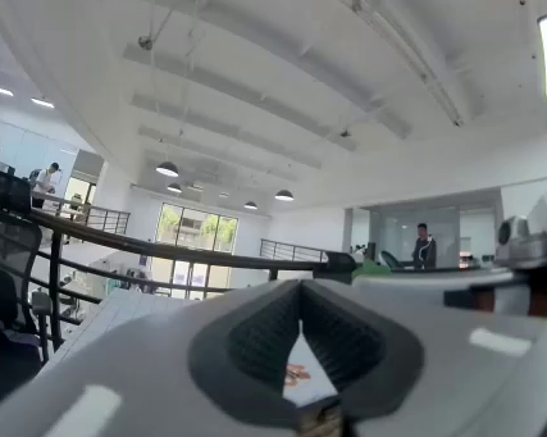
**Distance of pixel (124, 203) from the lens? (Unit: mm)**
Pixel (124, 203) sits about 5906 mm away.

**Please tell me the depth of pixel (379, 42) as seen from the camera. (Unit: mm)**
The depth is 1590 mm.

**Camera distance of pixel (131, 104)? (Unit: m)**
Around 3.525 m.

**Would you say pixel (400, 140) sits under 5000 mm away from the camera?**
yes

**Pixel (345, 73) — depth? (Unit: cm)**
Looks like 230.0 cm.

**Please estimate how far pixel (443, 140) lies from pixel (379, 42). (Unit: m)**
Around 2.795 m, point to point.

